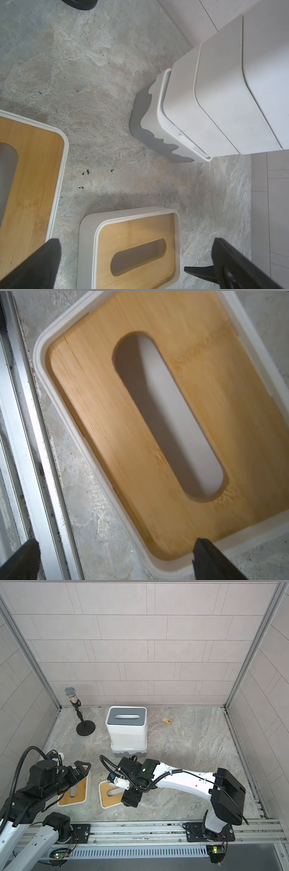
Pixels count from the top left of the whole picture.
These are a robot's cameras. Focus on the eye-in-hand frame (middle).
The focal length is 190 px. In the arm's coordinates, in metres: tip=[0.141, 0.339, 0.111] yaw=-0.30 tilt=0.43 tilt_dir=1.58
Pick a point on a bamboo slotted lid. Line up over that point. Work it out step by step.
Bamboo slotted lid: at (248, 432)
Where the gripper would land: (128, 499)
Offset right in the image ≈ 0.090 m
Offset up in the image ≈ 0.052 m
Image right, in the arm's axes = (cos(yaw), sin(yaw)) = (cos(-0.30), sin(-0.30)) = (0.955, -0.296)
Image up, in the arm's axes = (-sin(yaw), cos(yaw)) = (0.296, 0.955)
Move = offset right × image right + offset up × image up = 0.090 × (0.955, -0.296) + 0.052 × (0.296, 0.955) = (0.101, 0.023) m
New position = tip + move = (0.141, 0.339) + (0.101, 0.023) = (0.242, 0.362) m
Length of the move = √(0.101² + 0.023²) = 0.104 m
Lined up before moving (within 0.02 m)? 0.104 ≥ 0.02, so no
